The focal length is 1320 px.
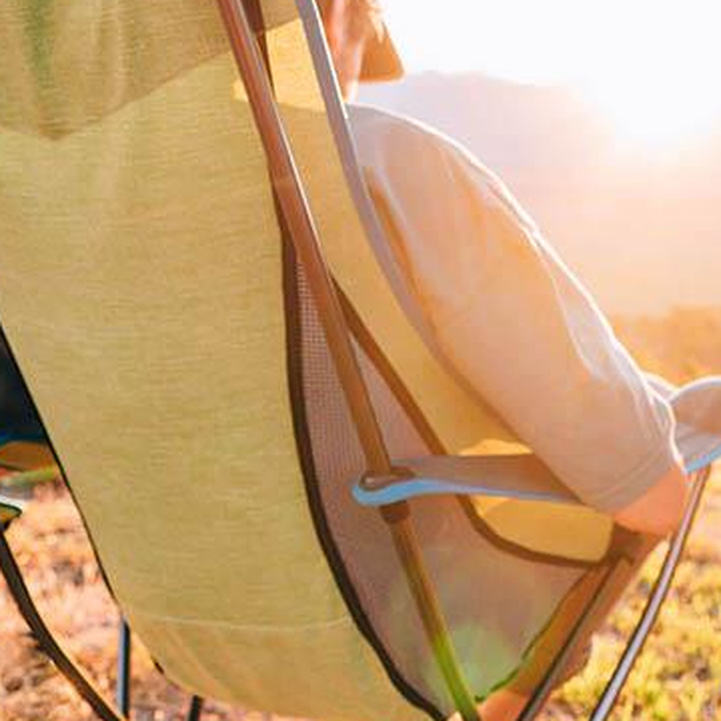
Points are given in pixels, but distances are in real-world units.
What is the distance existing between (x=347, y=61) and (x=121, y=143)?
48cm

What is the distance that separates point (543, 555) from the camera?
5.88 ft

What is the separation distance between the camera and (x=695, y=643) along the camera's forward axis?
3.08 meters

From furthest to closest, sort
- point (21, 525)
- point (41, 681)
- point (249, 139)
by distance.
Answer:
point (21, 525) → point (41, 681) → point (249, 139)

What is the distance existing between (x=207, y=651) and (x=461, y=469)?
468 mm

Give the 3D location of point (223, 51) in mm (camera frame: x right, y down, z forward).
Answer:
(-129, -290, 1240)

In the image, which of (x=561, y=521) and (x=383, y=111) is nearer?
(x=383, y=111)

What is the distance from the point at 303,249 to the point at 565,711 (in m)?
1.79

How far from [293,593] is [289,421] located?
0.23 m

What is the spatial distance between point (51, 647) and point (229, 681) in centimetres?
24

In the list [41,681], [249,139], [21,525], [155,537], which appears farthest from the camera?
[21,525]

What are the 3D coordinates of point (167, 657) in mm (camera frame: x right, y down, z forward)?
(-264, 406, 1785)

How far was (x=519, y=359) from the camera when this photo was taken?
146cm

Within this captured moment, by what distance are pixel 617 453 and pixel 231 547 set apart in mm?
461

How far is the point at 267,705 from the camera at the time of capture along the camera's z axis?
5.78 ft

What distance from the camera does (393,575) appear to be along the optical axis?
5.16 feet

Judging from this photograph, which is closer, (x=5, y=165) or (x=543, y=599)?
(x=5, y=165)

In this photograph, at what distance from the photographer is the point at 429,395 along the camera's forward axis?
1.54 meters

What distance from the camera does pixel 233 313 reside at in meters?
1.39

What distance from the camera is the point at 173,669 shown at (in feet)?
5.94

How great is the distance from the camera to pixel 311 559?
59.9 inches

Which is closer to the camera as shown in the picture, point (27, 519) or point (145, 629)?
point (145, 629)

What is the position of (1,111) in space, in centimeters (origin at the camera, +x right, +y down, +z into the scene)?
(-38, -26, 137)
